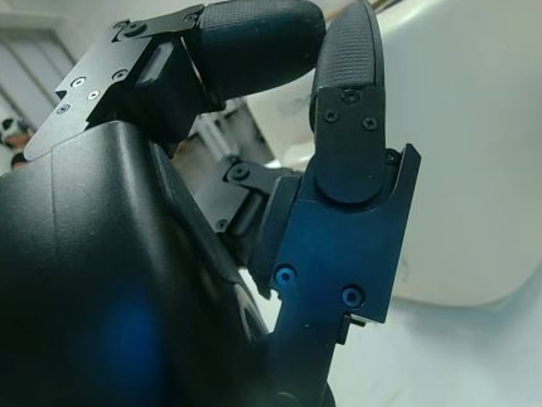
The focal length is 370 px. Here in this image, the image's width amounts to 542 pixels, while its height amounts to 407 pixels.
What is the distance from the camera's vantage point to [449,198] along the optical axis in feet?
0.601

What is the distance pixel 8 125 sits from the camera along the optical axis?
91.54 inches

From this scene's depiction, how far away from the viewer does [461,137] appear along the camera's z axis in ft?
0.580

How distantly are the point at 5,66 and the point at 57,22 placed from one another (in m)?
0.914

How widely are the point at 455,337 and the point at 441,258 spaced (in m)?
0.054

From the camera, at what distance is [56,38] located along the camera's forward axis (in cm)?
357.4

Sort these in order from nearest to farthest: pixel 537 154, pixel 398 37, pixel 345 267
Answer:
pixel 345 267
pixel 398 37
pixel 537 154

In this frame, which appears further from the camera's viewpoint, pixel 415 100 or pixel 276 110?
pixel 276 110

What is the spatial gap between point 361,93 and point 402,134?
0.116m

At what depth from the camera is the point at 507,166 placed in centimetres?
19.4

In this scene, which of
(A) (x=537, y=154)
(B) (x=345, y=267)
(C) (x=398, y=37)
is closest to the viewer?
(B) (x=345, y=267)

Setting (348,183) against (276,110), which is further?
(276,110)

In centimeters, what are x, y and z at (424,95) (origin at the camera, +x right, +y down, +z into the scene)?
(6.6, -4.7, 16.5)

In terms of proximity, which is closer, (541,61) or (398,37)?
(398,37)

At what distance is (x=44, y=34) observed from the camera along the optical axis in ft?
11.279

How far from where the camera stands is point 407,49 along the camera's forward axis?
0.158 meters

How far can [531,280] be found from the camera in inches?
8.66

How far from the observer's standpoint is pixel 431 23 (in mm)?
160

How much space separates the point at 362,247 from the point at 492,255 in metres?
0.171

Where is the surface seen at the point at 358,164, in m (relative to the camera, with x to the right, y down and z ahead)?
(0.014, -0.006, 0.060)

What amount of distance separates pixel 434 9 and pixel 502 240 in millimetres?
118

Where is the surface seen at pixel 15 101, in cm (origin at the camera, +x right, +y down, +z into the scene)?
(-191.5, -76.3, 282.6)

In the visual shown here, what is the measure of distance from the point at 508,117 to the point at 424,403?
0.155m
